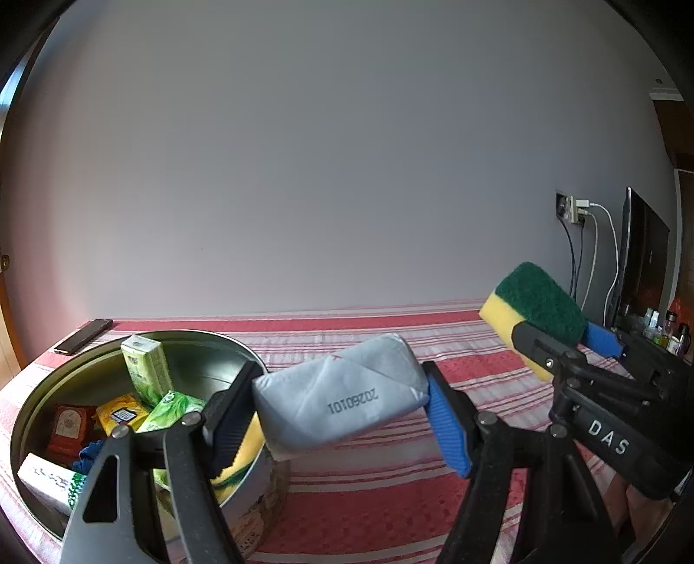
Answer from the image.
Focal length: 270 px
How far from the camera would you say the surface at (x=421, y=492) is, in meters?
Approx. 0.140 meters

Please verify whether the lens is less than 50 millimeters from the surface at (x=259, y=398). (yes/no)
No

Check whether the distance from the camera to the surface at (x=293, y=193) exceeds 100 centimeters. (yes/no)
No

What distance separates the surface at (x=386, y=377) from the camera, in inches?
Approx. 3.8 inches

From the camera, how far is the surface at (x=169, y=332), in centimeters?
Approx. 22.5 centimeters

